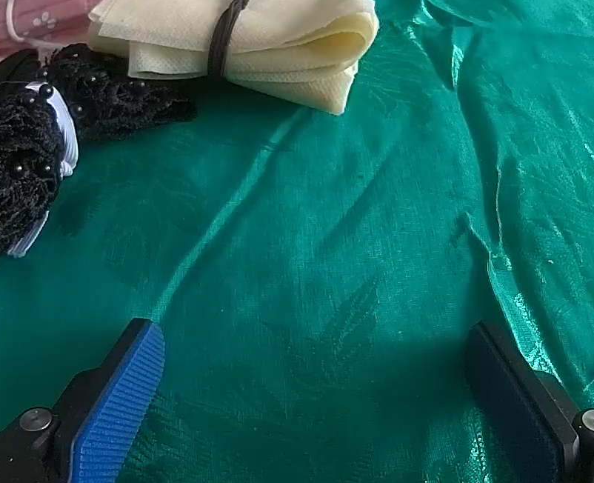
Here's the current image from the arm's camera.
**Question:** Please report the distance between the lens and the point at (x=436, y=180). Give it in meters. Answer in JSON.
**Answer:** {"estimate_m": 0.15}

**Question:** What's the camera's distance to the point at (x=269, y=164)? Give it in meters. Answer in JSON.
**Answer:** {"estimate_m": 0.16}

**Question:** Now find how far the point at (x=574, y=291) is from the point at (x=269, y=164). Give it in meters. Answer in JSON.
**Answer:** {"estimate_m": 0.11}

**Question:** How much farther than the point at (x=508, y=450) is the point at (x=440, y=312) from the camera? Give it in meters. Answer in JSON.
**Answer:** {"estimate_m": 0.04}

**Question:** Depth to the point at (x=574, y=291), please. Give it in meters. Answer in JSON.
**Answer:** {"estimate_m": 0.13}

